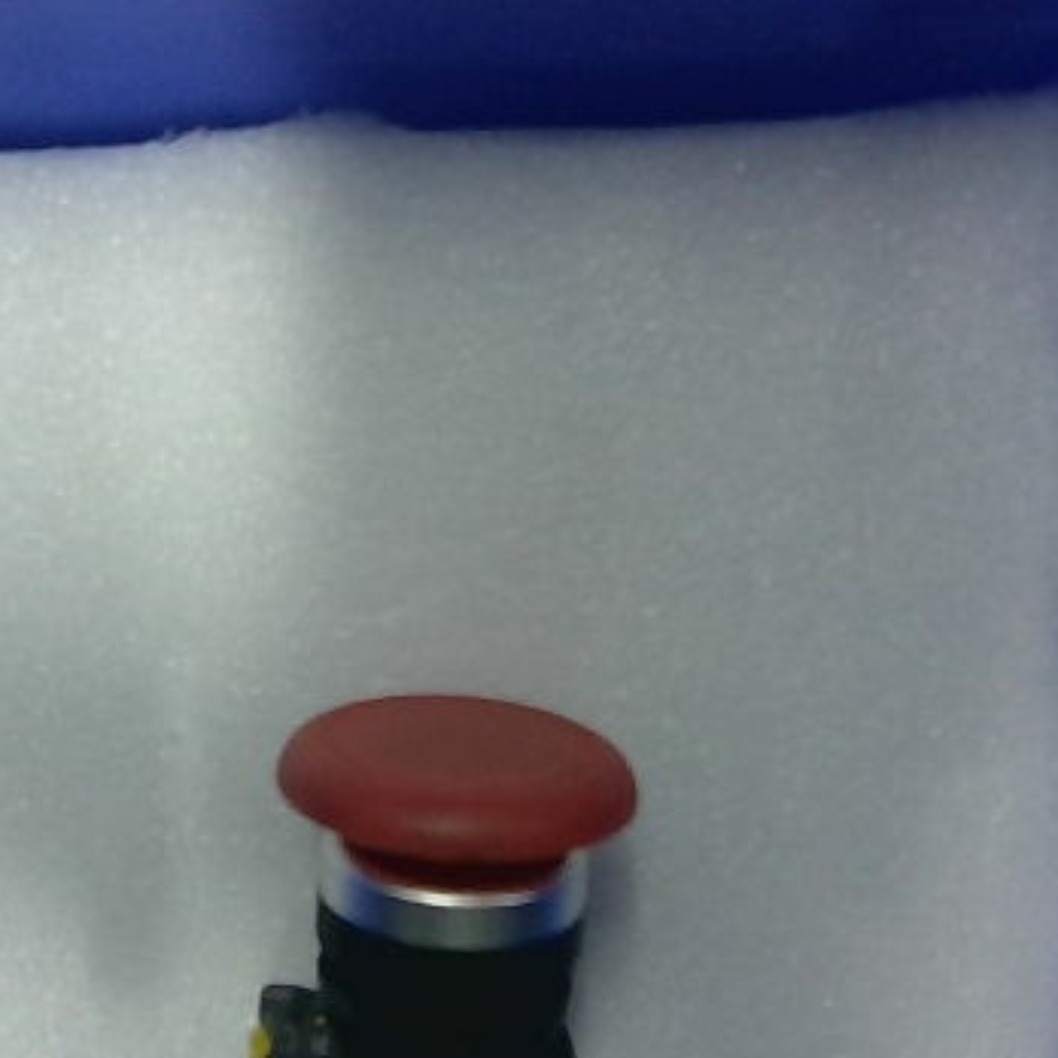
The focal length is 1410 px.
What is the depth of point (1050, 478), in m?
0.165
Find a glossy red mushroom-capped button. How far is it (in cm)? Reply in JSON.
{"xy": [433, 782], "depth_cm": 14.3}
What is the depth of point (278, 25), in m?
0.147
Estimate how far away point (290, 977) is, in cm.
17.7
